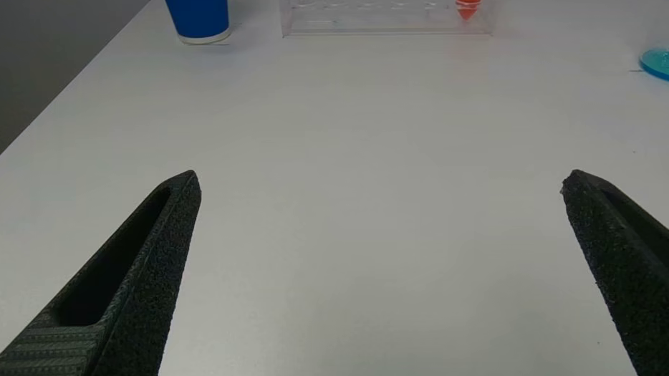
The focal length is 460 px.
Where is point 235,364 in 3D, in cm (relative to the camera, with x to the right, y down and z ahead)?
(-4.8, 8.6, 22.5)

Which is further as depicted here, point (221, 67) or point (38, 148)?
point (221, 67)

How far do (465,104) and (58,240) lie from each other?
0.330 m

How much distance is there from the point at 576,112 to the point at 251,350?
0.333 m

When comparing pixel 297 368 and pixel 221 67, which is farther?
pixel 221 67

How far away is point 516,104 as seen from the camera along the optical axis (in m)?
0.407

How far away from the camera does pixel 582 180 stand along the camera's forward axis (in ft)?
0.375

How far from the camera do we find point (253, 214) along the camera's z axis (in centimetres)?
30.8

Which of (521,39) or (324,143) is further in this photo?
(521,39)

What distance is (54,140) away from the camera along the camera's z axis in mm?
384

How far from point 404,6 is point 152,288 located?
0.512 metres

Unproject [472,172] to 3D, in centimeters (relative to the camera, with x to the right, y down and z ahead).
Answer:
(10.1, -1.1, 33.5)

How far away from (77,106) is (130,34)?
0.577 feet

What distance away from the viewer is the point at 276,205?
0.314 meters

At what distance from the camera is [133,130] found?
391mm

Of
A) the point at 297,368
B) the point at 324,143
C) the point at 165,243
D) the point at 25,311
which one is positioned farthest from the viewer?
the point at 324,143

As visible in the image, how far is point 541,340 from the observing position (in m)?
0.228

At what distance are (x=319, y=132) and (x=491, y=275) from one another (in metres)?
0.183

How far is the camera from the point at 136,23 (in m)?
0.588

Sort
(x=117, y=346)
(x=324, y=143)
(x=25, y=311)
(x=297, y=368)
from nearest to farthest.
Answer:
1. (x=117, y=346)
2. (x=297, y=368)
3. (x=25, y=311)
4. (x=324, y=143)

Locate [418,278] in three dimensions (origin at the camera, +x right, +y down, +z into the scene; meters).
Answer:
(0.048, 0.052, 0.262)

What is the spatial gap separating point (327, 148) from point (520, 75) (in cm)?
22.0

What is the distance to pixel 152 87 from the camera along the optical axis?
17.68 inches
